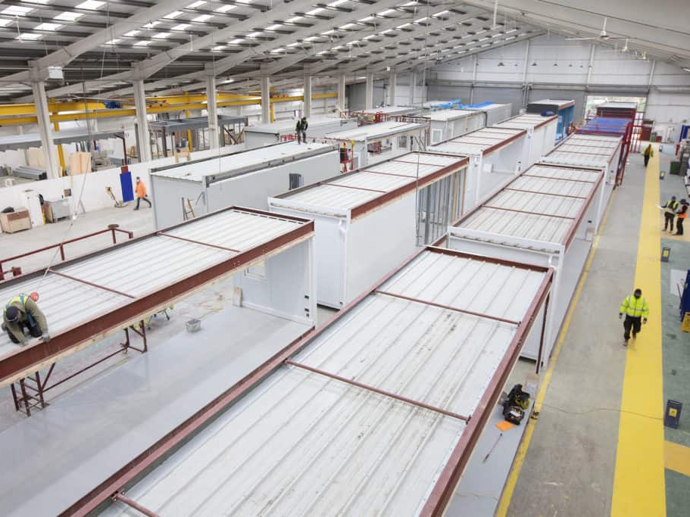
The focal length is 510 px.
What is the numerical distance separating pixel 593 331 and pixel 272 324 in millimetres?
7648

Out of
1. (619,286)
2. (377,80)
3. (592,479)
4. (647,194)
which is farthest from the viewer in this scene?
(377,80)

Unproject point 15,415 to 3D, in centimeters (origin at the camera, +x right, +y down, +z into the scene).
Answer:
(-592, 281, 890)

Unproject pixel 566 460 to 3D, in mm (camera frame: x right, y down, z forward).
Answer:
(3514, 3219, 8187)

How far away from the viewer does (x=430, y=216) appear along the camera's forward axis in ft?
58.9

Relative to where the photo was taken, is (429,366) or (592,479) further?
(592,479)

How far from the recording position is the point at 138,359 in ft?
34.6

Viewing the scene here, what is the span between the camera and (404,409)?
5.69m

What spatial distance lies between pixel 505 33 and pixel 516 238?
39921mm

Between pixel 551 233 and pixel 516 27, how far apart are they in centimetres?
3762

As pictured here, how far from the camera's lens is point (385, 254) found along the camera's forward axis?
1411 cm

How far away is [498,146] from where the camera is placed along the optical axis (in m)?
21.8

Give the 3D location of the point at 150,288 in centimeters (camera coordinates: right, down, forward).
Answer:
(-321, 49, 823)

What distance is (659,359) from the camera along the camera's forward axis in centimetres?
1111

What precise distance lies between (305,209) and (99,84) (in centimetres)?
1976

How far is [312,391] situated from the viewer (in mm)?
5900

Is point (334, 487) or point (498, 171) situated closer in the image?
point (334, 487)

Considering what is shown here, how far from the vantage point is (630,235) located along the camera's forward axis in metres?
19.2

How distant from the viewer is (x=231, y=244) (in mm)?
10077

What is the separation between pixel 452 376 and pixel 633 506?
363cm

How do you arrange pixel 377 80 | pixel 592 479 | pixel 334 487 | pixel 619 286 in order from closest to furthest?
pixel 334 487, pixel 592 479, pixel 619 286, pixel 377 80

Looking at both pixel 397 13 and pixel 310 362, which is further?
pixel 397 13

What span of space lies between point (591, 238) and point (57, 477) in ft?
56.2
